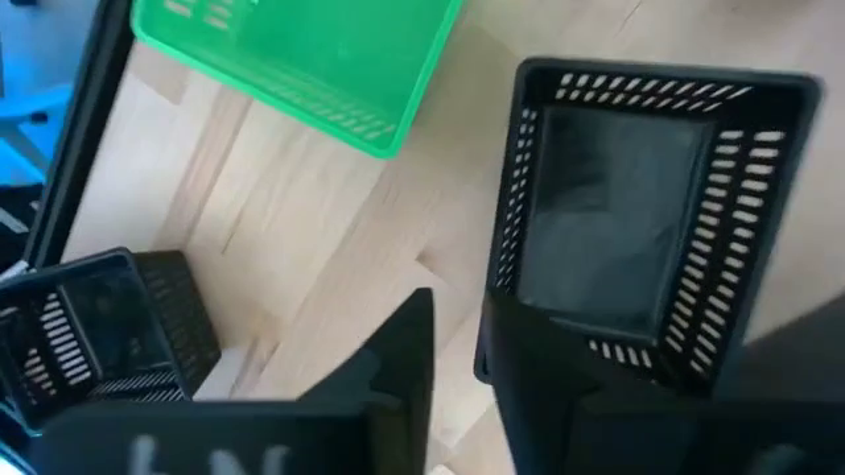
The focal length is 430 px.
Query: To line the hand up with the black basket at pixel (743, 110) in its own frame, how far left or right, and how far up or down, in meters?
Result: right 0.131; up 0.043
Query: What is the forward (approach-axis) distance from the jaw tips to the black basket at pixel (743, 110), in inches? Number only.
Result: 3.8
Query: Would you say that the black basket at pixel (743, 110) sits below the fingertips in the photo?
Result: no
